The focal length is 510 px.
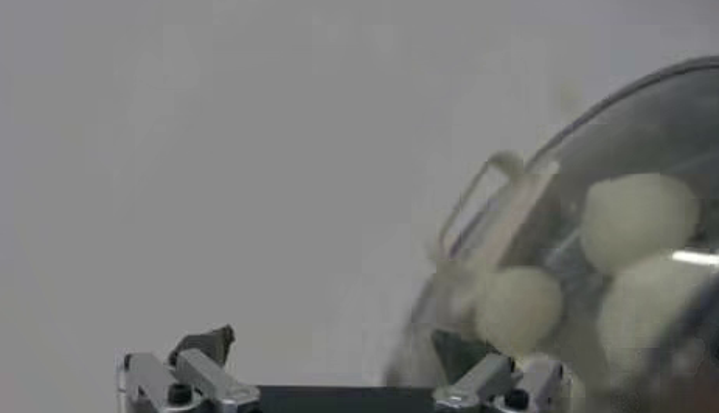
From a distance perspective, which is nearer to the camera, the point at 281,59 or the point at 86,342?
the point at 86,342

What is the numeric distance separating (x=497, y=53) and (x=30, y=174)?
0.63 m

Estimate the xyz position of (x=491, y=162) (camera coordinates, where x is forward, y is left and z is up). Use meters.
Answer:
(0.698, -0.173, 0.059)

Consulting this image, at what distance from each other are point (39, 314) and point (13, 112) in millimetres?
258

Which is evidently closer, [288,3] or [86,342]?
[86,342]

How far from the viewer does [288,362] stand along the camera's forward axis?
640mm

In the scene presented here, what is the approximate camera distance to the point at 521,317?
40.1cm

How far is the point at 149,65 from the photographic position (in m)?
0.65

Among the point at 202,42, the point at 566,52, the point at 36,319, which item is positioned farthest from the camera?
the point at 566,52

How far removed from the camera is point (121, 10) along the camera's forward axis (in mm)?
649

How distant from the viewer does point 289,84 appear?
67.7cm

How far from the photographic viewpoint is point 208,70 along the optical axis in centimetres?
66.2

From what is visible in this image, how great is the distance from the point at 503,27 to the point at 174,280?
0.55m

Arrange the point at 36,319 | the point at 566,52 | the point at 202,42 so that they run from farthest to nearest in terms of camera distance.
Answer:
1. the point at 566,52
2. the point at 202,42
3. the point at 36,319

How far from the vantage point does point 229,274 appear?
25.13 inches

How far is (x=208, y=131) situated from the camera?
65.3 cm

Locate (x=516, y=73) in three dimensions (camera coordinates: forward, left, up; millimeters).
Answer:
(716, -211, 180)

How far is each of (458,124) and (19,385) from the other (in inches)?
25.52

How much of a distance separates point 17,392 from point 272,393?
589mm

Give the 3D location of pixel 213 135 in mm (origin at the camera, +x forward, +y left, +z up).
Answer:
(654, 192, 92)

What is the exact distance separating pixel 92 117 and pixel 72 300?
0.23m

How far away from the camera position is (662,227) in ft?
1.16

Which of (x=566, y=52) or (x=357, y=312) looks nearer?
(x=357, y=312)
